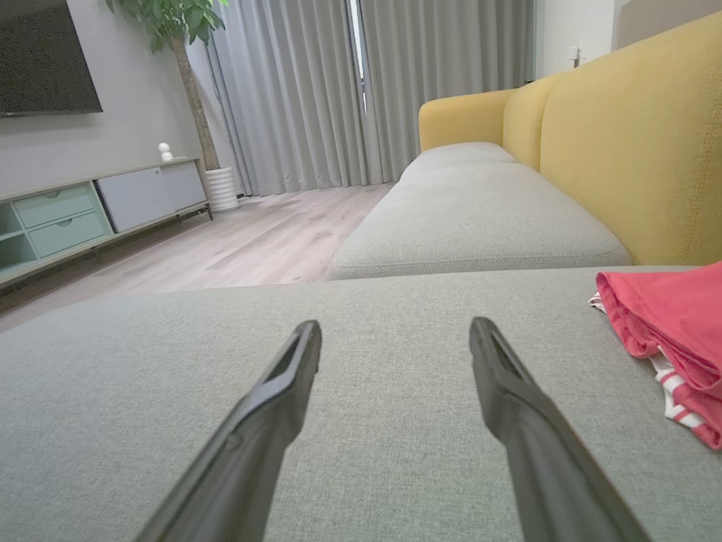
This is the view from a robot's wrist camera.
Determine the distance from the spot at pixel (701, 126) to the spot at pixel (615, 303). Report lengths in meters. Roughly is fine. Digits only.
0.37
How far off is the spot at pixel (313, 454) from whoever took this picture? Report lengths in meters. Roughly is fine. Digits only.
0.23
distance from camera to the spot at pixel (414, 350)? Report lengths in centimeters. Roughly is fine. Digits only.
31
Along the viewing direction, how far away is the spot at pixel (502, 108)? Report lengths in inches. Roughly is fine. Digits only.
97
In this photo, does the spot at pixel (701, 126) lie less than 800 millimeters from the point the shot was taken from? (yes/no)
yes
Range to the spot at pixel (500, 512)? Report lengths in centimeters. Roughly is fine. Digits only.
17
